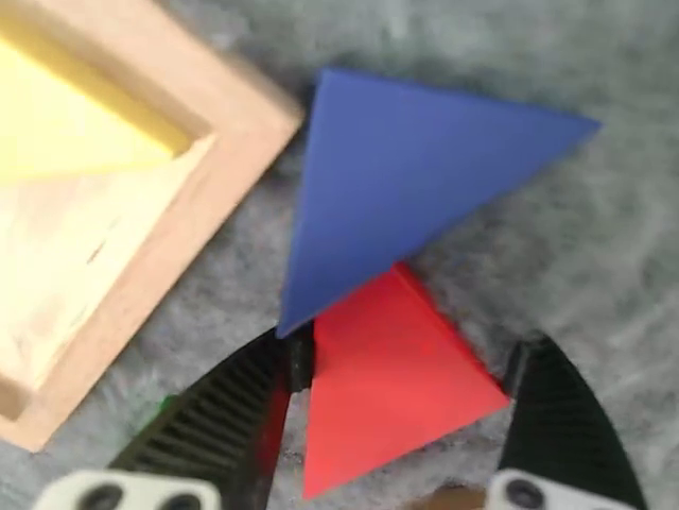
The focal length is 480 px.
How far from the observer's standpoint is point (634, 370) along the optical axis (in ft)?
0.36

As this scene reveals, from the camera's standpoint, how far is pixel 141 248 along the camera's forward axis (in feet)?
0.29

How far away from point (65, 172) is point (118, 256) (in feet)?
0.08

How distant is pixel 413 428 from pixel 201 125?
0.09 meters

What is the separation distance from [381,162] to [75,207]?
0.206 feet

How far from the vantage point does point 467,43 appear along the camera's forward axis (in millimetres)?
75

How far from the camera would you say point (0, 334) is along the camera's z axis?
0.12m

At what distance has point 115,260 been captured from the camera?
0.10m

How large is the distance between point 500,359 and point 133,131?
0.09 metres

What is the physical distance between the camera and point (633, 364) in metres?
0.11

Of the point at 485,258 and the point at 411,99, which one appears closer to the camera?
the point at 411,99

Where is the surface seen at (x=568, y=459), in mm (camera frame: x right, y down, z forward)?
(37, 35, 82)

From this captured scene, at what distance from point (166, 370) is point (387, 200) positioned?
78 mm

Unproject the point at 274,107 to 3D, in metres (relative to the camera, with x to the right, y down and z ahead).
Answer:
(-0.012, -0.022, 0.073)

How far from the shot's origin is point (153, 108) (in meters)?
0.08

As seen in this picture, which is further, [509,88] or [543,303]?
[543,303]

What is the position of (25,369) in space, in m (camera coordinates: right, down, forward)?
(-0.082, 0.029, 0.121)

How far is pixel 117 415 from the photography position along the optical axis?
13.2 cm

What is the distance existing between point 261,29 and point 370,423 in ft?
0.30

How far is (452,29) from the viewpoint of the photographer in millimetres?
74

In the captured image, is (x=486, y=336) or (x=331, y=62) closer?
(x=331, y=62)
